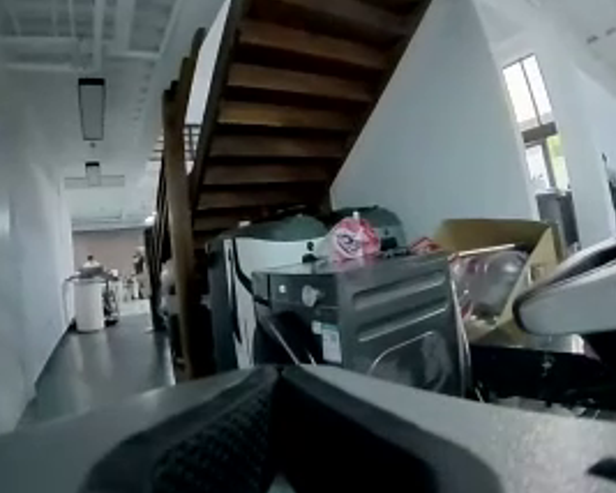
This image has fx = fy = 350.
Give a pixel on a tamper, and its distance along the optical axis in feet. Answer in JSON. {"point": null, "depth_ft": null}
